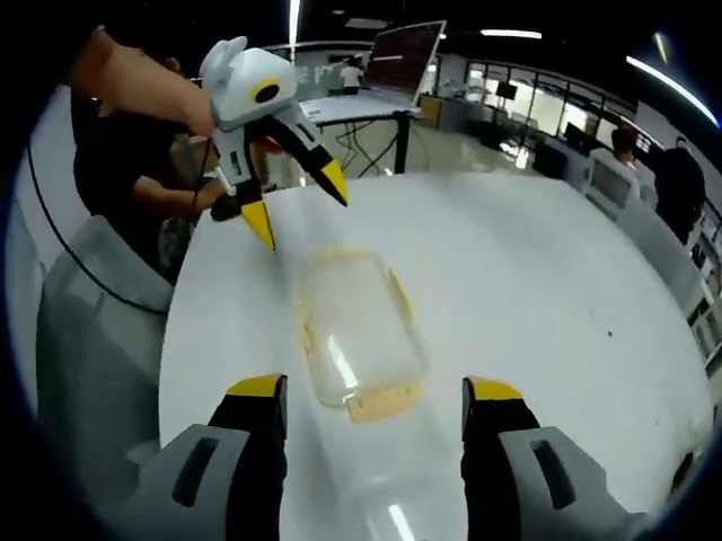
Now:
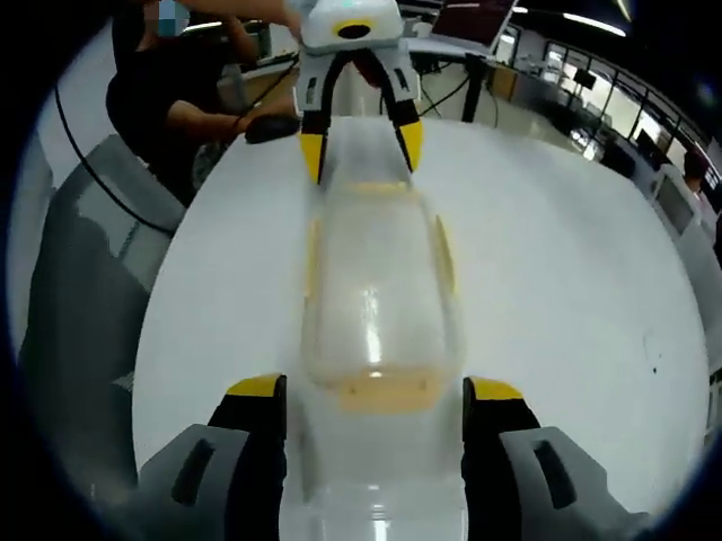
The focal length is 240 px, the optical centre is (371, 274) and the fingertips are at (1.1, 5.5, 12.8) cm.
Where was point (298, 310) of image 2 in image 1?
[300, 359]
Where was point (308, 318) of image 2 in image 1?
[312, 362]
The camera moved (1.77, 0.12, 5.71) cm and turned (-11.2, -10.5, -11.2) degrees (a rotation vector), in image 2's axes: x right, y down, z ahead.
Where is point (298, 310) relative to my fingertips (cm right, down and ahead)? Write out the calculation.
In image 1: (300, 359)
Lens distortion: too large to triangulate
Depth by eye ≈ 16.8 cm
Right of the camera ≈ -5.3 cm
Down from the camera ≈ 2.7 cm
From the fingertips = (right, down, depth) - fingertips = (-5.3, 2.7, 16.8) - (1.1, 5.5, 12.8) = (-6.4, -2.8, 4.0) cm
Between the fingers? no
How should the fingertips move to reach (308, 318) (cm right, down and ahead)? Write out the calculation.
In image 1: (312, 362)
Lens distortion: too large to triangulate
Depth by eye ≈ 16.5 cm
Right of the camera ≈ -4.5 cm
Down from the camera ≈ 3.2 cm
From the fingertips = (right, down, depth) - fingertips = (-4.5, 3.2, 16.5) - (1.1, 5.5, 12.8) = (-5.6, -2.3, 3.7) cm
Between the fingers? no
